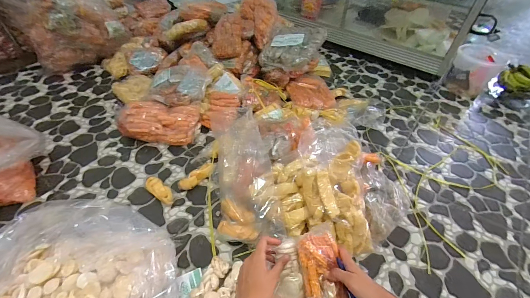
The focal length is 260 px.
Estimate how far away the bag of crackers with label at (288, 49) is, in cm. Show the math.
Edges: (259, 54), (319, 54)
Actual span ~ 27.3 cm
Apparent span = 319 - 259 = 60 px
Distance = focal length * actual span / apparent span = 260 * 27.3 / 60 = 118.3 cm
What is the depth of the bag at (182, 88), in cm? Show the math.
Edges: (150, 85), (207, 85)
Actual span ~ 23.5 cm
Apparent span = 207 - 150 = 57 px
Distance = focal length * actual span / apparent span = 260 * 23.5 / 57 = 107.2 cm
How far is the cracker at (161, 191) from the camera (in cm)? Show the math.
Edges: (146, 179), (173, 202)
Actual span ~ 11.5 cm
Apparent span = sqrt((173 - 146)**2 + (202 - 179)**2) = 35 px
Distance = focal length * actual span / apparent span = 260 * 11.5 / 35 = 85.4 cm
